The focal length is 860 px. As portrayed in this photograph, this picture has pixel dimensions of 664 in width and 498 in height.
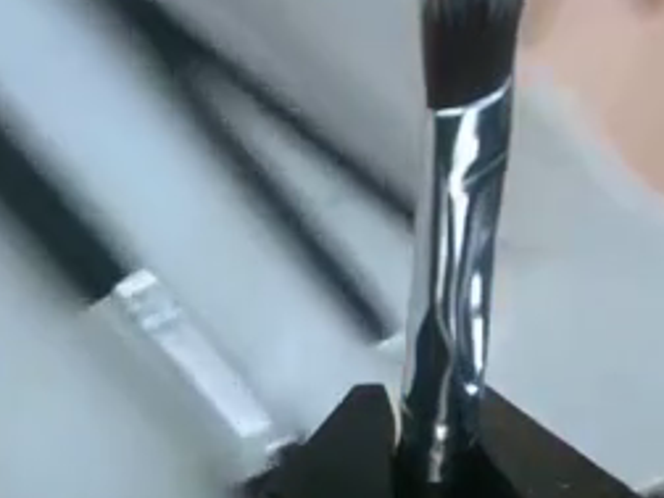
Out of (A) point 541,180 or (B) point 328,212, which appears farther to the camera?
(A) point 541,180

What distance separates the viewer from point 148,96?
0.160 meters

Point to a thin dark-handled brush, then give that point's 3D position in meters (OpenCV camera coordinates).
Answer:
(454,135), at (0.012, -0.011, 0.084)

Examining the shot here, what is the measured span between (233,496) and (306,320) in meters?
0.040

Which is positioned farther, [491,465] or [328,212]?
[328,212]

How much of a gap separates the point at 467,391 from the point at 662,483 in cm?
9.7

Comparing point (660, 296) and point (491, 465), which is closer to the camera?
point (491, 465)

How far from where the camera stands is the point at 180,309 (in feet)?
0.545

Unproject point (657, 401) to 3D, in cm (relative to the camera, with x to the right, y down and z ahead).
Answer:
(6.5, 3.1, 16.8)

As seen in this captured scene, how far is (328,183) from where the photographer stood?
0.604 ft

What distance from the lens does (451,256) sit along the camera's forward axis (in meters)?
0.085

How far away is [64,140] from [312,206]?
54 millimetres

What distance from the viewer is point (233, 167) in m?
0.171

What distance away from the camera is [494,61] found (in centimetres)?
8.4

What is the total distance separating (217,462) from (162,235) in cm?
4.7

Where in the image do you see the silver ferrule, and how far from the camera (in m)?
(428, 386), 0.087 m

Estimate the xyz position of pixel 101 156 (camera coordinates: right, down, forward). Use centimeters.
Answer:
(-4.2, -1.7, 15.6)

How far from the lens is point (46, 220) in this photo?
148 millimetres

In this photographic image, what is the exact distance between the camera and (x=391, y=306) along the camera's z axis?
0.196 metres
